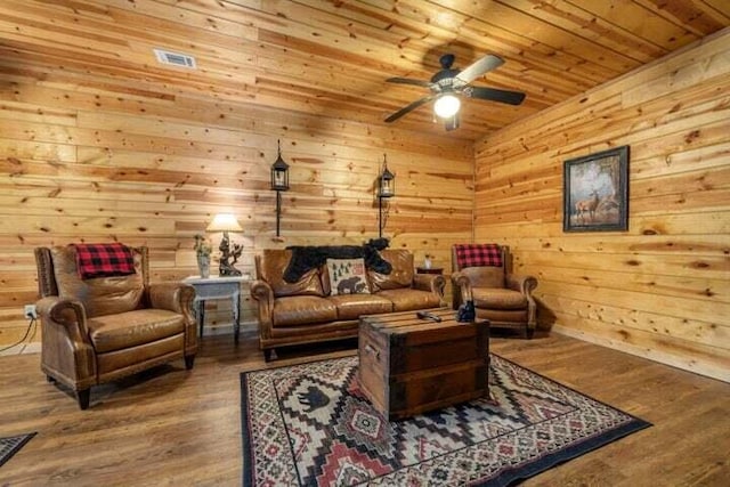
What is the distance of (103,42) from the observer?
8.59 feet

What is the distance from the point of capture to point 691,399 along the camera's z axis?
2158 millimetres

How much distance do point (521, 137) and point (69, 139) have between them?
5.04m

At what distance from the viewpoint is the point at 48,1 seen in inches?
85.6

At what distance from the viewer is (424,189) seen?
4688 millimetres

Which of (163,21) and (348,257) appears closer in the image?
(163,21)

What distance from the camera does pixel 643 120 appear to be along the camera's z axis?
2.97 metres

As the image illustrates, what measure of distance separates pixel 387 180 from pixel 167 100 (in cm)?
262

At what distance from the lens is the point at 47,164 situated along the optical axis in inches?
120

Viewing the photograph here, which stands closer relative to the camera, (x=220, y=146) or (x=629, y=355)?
(x=629, y=355)

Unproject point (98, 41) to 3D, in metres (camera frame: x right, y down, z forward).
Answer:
(-2.15, -1.63, 2.61)

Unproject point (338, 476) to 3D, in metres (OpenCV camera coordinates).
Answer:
(-0.12, 1.05, 1.46)

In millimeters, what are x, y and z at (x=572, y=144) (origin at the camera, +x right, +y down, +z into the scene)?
(2309, -1107, 3607)

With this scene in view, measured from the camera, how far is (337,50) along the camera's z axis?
270 centimetres

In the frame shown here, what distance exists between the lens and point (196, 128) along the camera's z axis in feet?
11.7

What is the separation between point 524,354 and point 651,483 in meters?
1.61

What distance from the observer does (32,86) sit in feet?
9.81

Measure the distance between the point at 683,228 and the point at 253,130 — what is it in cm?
427

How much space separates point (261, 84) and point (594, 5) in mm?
2825

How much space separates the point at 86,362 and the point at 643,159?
4679 millimetres

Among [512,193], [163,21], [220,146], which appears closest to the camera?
[163,21]

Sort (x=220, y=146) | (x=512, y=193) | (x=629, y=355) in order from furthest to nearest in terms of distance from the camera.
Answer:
1. (x=512, y=193)
2. (x=220, y=146)
3. (x=629, y=355)
